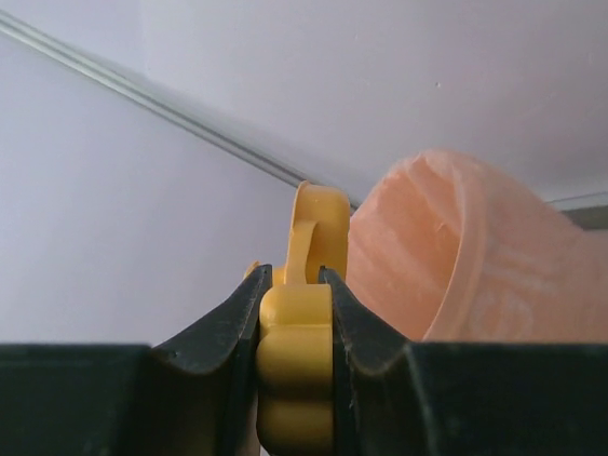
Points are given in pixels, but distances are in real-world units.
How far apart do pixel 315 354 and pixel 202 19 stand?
1.749 ft

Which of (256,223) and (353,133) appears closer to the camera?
(353,133)

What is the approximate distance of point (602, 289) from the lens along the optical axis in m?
0.274

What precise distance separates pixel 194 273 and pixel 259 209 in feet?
0.615

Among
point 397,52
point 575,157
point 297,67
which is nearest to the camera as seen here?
point 397,52

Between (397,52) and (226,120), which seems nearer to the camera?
(397,52)

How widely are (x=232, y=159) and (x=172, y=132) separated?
0.435 feet

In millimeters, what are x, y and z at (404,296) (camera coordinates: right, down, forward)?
(104, 71, 441)

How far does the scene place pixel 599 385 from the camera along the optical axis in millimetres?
33

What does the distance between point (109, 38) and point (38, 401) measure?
0.798 m

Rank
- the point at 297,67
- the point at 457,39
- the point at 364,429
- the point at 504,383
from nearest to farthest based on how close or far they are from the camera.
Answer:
the point at 504,383
the point at 364,429
the point at 457,39
the point at 297,67

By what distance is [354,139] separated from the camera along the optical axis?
25.81 inches

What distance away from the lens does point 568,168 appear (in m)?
0.484

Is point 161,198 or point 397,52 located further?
point 161,198

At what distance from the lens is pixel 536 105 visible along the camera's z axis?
41.5 centimetres

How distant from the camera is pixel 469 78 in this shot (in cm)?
42.1

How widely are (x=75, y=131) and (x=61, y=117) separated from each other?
3.7 centimetres

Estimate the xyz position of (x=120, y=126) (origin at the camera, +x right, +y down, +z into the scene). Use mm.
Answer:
(-364, -200, 833)

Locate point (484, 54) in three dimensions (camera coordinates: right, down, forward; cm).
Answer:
(16.5, -15.8, 38.4)

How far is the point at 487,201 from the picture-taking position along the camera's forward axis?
10.55 inches

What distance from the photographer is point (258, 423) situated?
108mm

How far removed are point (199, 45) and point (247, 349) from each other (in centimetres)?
59.3

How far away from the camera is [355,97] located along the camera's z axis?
544 millimetres
